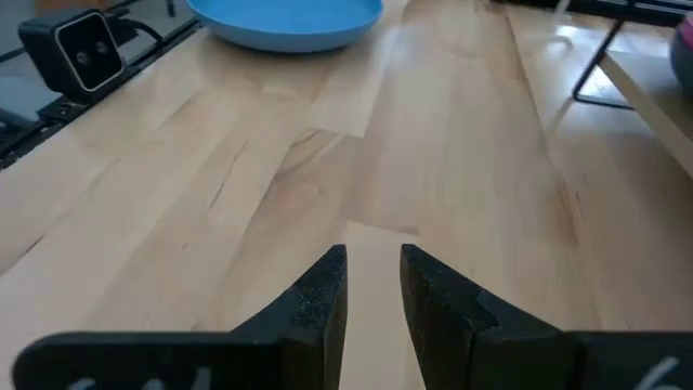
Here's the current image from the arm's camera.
(1) Which has the larger depth value, pixel (168, 211) or pixel (316, 291)?
Solution: pixel (168, 211)
(2) Tell me the distance between pixel (131, 317) and pixel (316, 291). (Unit: centimetres) A rough figure will do. Number only.
Solution: 12
(3) I'm wondering how far pixel (248, 169) is from pixel (364, 280). (Unit: centimetres) A rough figure will do. Number only.
Solution: 10
(4) i need the depth for pixel (68, 44)
(Unit: centimetres) A rough figure will do. Number only.
Solution: 22
(5) What's the depth to pixel (131, 317), in centimetres? A rough figure will do. Number only.
Solution: 15
(6) How long would a straight line from pixel (168, 211) to pixel (68, 44) be, in centimetres? A rough figure will do. Number only.
Solution: 13
